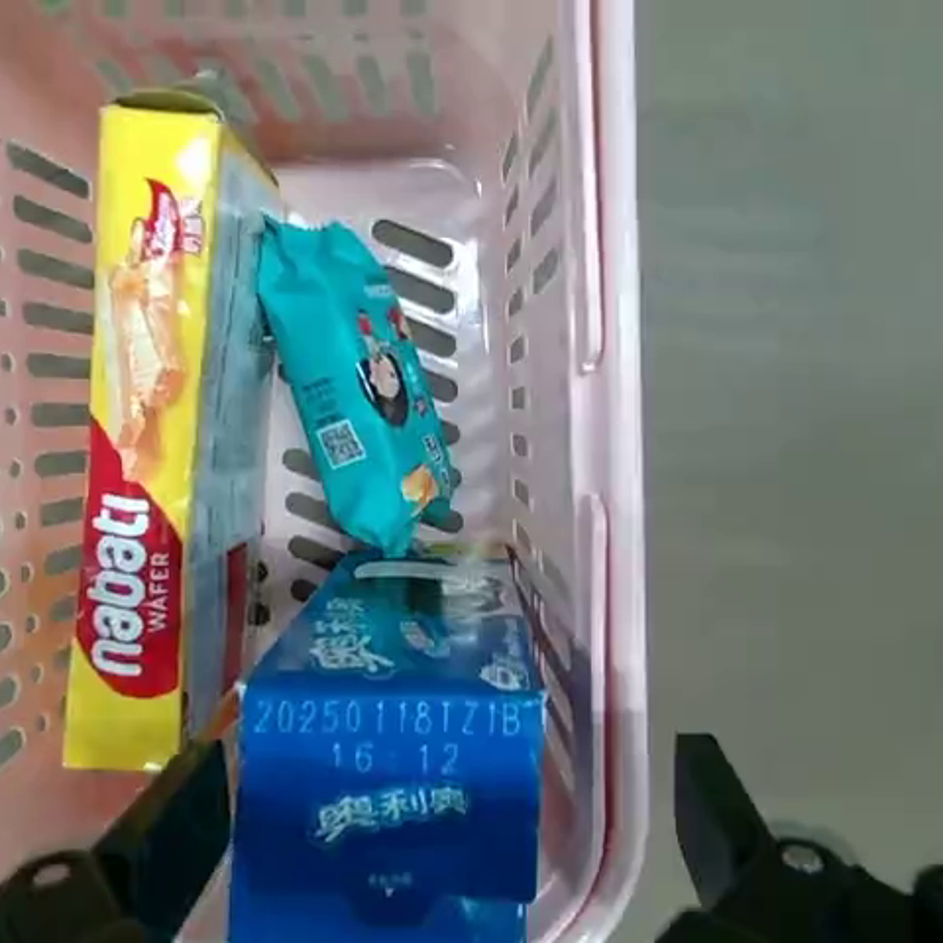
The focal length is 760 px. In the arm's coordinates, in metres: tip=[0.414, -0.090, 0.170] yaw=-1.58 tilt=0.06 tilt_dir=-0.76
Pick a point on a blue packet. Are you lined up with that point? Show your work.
Blue packet: at (393, 721)
Where the gripper would land: (458, 741)
Offset right in the image ≈ -0.011 m
Offset up in the image ≈ 0.009 m
Image right, in the arm's axes = (cos(yaw), sin(yaw)) = (cos(-1.58), sin(-1.58)) = (-0.009, -1.000)
Image up, in the arm's axes = (-sin(yaw), cos(yaw)) = (1.000, -0.009)
Move = offset right × image right + offset up × image up = -0.011 × (-0.009, -1.000) + 0.009 × (1.000, -0.009) = (0.009, 0.011) m
New position = tip + move = (0.414, -0.090) + (0.009, 0.011) = (0.423, -0.079) m
Length of the move = √(0.009² + 0.011²) = 0.014 m
Lined up (within 0.02 m)? 0.014 < 0.02, so yes
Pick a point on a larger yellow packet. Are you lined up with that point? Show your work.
Larger yellow packet: at (179, 358)
Where the gripper would land: (458, 741)
Offset right in the image ≈ -0.079 m
Offset up in the image ≈ 0.083 m
Image right, in the arm's axes = (cos(yaw), sin(yaw)) = (cos(-1.58), sin(-1.58)) = (-0.009, -1.000)
Image up, in the arm's axes = (-sin(yaw), cos(yaw)) = (1.000, -0.009)
Move = offset right × image right + offset up × image up = -0.079 × (-0.009, -1.000) + 0.083 × (1.000, -0.009) = (0.084, 0.078) m
New position = tip + move = (0.414, -0.090) + (0.084, 0.078) = (0.498, -0.012) m
Length of the move = √(0.084² + 0.078²) = 0.115 m
Lined up (within 0.02 m)? 0.115 ≥ 0.02, so no
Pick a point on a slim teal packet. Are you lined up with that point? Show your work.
Slim teal packet: at (354, 378)
Where the gripper would land: (458, 741)
Offset right in the image ≈ -0.037 m
Offset up in the image ≈ 0.081 m
Image right, in the arm's axes = (cos(yaw), sin(yaw)) = (cos(-1.58), sin(-1.58)) = (-0.009, -1.000)
Image up, in the arm's axes = (-sin(yaw), cos(yaw)) = (1.000, -0.009)
Move = offset right × image right + offset up × image up = -0.037 × (-0.009, -1.000) + 0.081 × (1.000, -0.009) = (0.081, 0.036) m
New position = tip + move = (0.414, -0.090) + (0.081, 0.036) = (0.495, -0.054) m
Length of the move = √(0.081² + 0.036²) = 0.089 m
Lined up (within 0.02 m)? 0.089 ≥ 0.02, so no
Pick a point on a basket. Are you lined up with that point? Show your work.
Basket: at (460, 128)
Where the gripper would land: (458, 741)
Offset right in the image ≈ 0.001 m
Offset up in the image ≈ 0.175 m
Image right, in the arm's axes = (cos(yaw), sin(yaw)) = (cos(-1.58), sin(-1.58)) = (-0.009, -1.000)
Image up, in the arm's axes = (-sin(yaw), cos(yaw)) = (1.000, -0.009)
Move = offset right × image right + offset up × image up = 0.001 × (-0.009, -1.000) + 0.175 × (1.000, -0.009) = (0.175, -0.003) m
New position = tip + move = (0.414, -0.090) + (0.175, -0.003) = (0.589, -0.093) m
Length of the move = √(0.175² + (-0.003)²) = 0.175 m
Lined up (within 0.02 m)? 0.175 ≥ 0.02, so no
